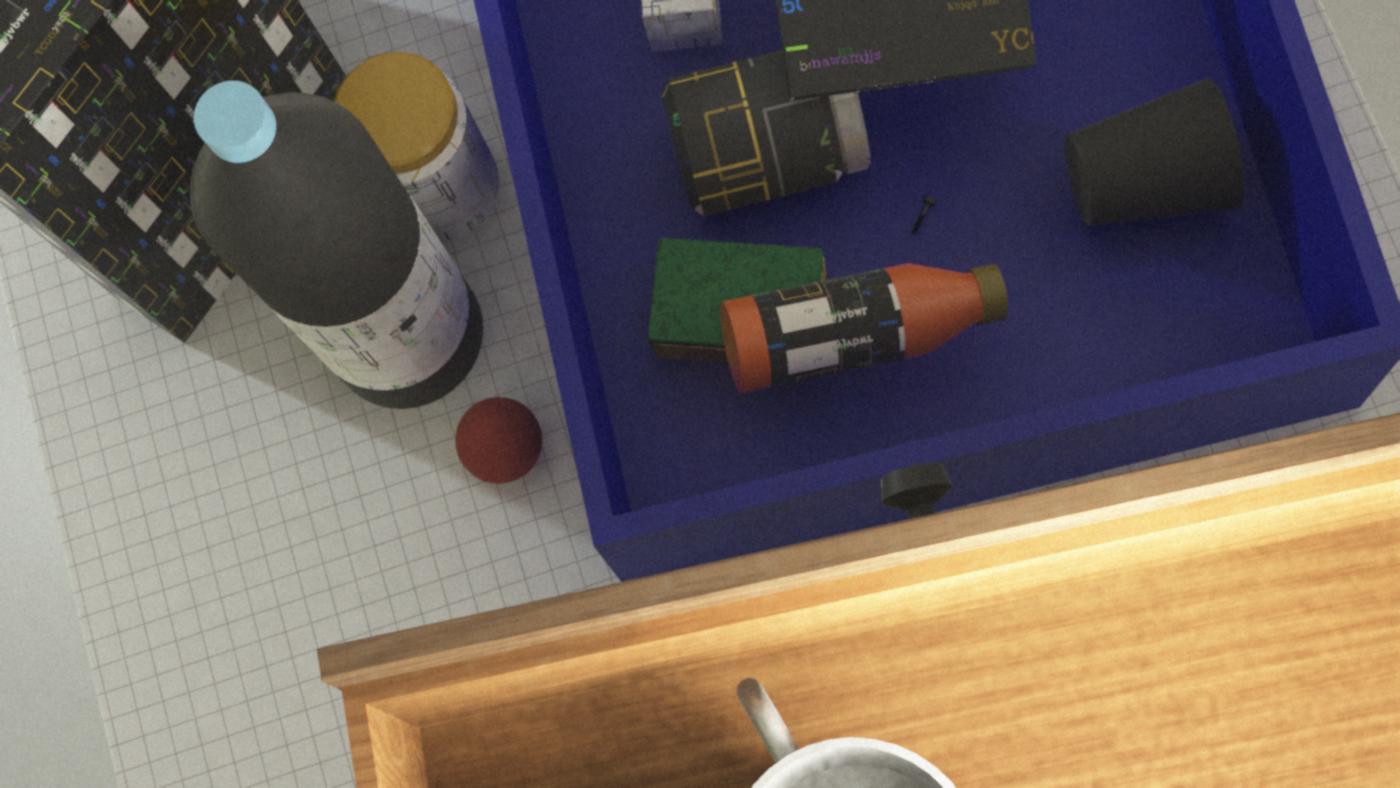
What's the z-distance of point [1318, 452] from the camera?
[A] 71.6 centimeters
[B] 34.0 centimeters
Answer: [A] 71.6 centimeters
Who's closer to the camera, the bolt at [927, 205] or the bottle at [332, 243]?
[A] the bolt
[B] the bottle
Answer: [B] the bottle
How far away from the viewer does the jar at [425, 138] sit?
[A] 104.8 centimeters
[B] 558.2 centimeters
[C] 183.0 centimeters
[D] 319.6 centimeters
Answer: [A] 104.8 centimeters
Please report the distance between the lens and the ball at [498, 440].
[A] 58.2 centimeters
[B] 107.6 centimeters
Answer: [B] 107.6 centimeters
Less than 300 centimeters from the camera: is that where point [730, 241] is?
[A] Yes
[B] No
Answer: [A] Yes
